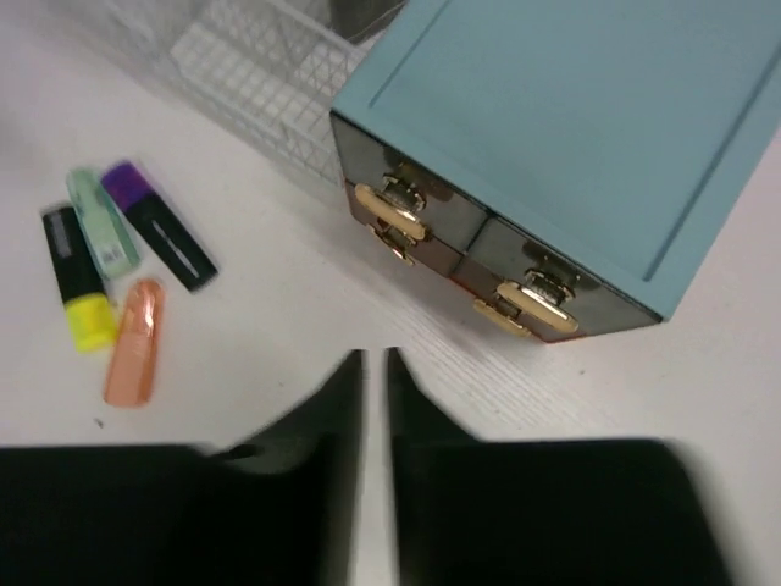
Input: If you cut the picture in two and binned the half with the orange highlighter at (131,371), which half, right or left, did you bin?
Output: Left.
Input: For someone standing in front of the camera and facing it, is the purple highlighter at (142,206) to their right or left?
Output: Right.
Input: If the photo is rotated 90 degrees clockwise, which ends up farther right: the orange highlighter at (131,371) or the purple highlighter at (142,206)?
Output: The purple highlighter.
